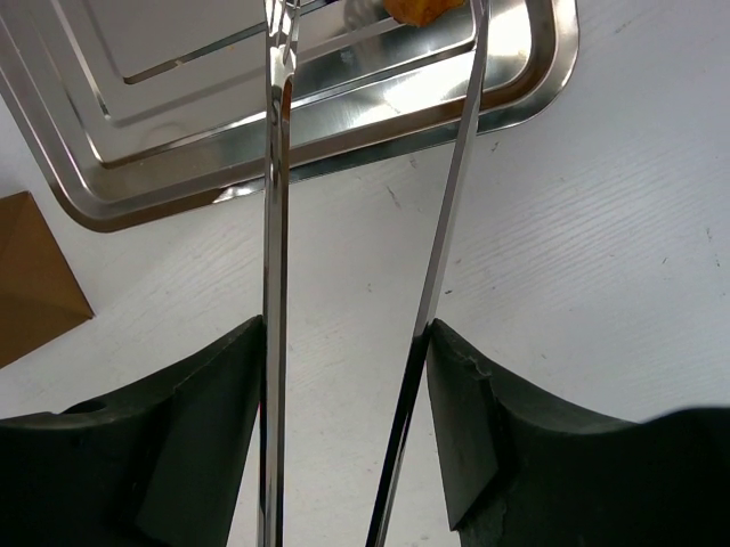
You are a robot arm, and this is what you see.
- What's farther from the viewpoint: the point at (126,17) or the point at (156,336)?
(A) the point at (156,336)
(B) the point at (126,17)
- A
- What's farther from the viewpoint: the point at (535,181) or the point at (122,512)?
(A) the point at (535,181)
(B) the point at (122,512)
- A
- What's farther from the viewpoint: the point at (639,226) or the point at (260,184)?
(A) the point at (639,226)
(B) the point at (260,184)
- B
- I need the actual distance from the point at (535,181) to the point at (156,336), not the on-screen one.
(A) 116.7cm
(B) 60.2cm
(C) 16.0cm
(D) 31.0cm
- D
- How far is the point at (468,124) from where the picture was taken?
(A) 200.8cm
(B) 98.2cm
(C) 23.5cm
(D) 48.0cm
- C
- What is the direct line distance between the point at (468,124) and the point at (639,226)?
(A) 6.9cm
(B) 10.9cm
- B
